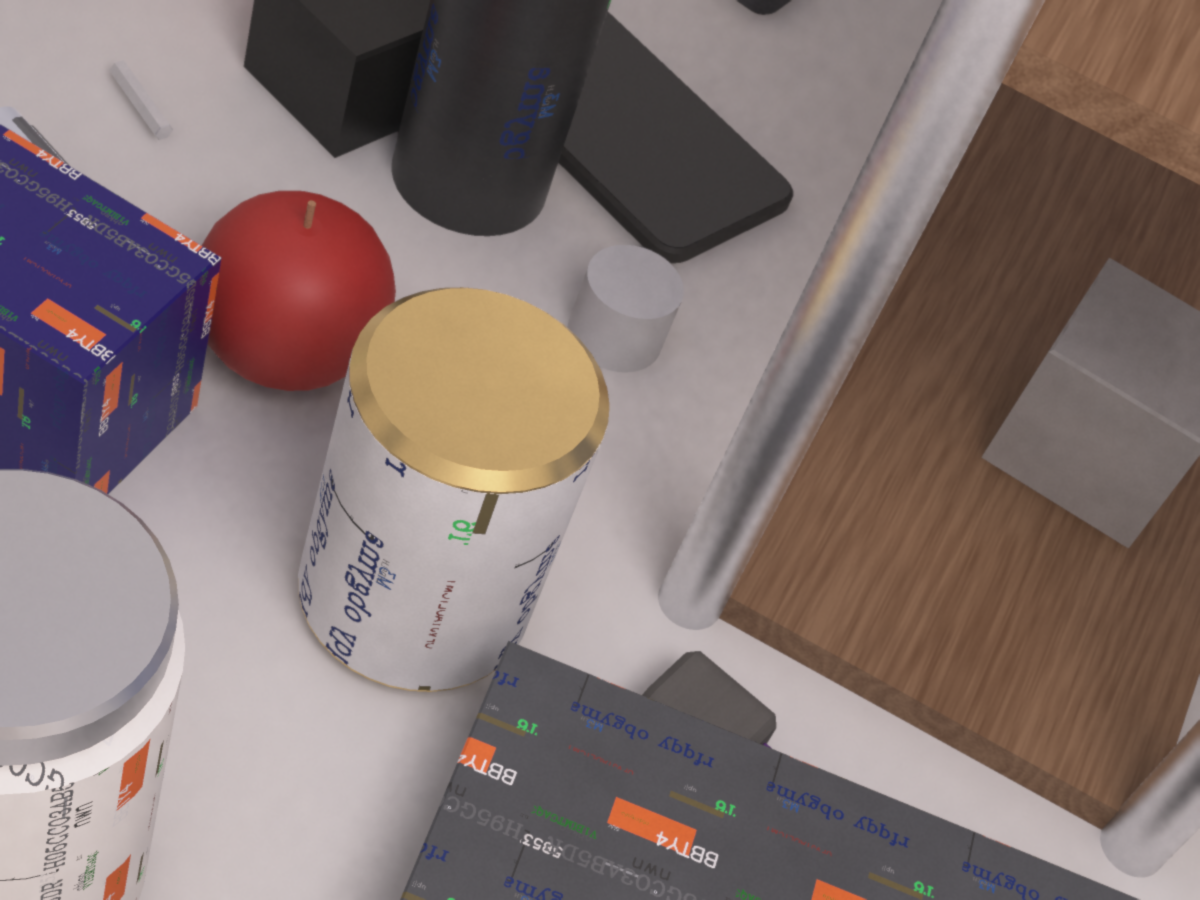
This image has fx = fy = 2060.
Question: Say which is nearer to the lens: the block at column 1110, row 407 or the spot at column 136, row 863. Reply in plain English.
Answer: From the camera's viewpoint, the closer of the block at column 1110, row 407 and the spot at column 136, row 863 is the spot at column 136, row 863.

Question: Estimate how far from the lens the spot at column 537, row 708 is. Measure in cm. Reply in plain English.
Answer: The depth of the spot at column 537, row 708 is 59.2 cm.

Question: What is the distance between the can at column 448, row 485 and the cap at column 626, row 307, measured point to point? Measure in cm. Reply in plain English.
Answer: distance from the can at column 448, row 485 to the cap at column 626, row 307 is roughly 18.3 cm

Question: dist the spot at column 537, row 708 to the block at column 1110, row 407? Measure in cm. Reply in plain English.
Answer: The block at column 1110, row 407 lies at a distance from the spot at column 537, row 708 of about 23.4 cm.

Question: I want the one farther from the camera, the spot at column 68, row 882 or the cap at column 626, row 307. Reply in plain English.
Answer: Comparing the cap at column 626, row 307 and the spot at column 68, row 882, the more distant object is the cap at column 626, row 307.

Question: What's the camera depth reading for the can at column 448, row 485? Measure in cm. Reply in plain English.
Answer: The z-distance from the camera to the can at column 448, row 485 is 55.2 cm.

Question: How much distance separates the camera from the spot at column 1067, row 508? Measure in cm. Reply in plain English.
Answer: Seen from the camera, the spot at column 1067, row 508 lies at a depth of 73.2 cm.

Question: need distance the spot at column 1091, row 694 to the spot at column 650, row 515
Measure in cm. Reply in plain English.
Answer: Measured point to point, the spot at column 1091, row 694 and the spot at column 650, row 515 are 15.8 cm apart.

